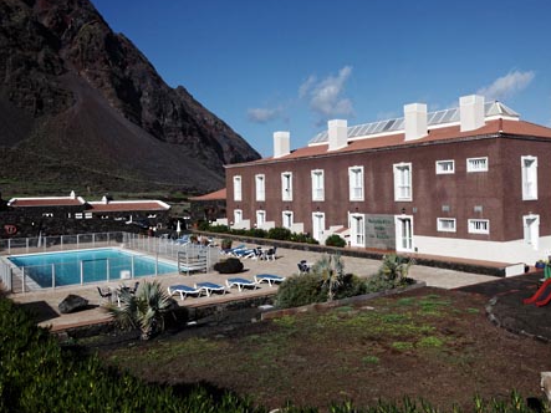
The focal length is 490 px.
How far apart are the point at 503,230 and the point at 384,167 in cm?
809

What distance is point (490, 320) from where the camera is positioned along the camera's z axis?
11869 millimetres

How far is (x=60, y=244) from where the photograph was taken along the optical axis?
3495cm

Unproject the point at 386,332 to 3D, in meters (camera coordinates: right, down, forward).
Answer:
(2.56, 2.90, 11.22)

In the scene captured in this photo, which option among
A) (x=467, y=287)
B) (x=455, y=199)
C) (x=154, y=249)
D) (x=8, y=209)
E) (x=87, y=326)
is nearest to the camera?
(x=87, y=326)

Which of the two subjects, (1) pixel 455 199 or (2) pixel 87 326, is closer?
(2) pixel 87 326

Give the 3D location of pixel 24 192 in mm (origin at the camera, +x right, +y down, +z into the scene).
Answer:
(-38080, -2280, 78449)

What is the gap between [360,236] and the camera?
29.3 m

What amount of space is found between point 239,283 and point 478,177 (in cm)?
1198

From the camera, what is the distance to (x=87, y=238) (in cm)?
3509

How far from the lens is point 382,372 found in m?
8.66

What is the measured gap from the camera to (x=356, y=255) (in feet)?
86.6

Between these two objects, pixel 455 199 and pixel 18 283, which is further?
pixel 455 199

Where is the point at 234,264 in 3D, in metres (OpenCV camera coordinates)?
(-1.77, 2.54, 21.98)

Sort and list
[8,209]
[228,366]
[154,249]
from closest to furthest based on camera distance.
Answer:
[228,366] < [154,249] < [8,209]

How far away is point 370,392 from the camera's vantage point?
781 cm

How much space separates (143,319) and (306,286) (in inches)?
194

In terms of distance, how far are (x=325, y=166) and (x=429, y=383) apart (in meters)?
24.2

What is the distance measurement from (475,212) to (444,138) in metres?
4.00

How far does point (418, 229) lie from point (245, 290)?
36.3 feet

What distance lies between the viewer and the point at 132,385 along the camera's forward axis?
6.01 metres

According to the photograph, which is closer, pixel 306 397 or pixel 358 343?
pixel 306 397

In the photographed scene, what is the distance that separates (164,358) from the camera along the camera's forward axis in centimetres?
1019
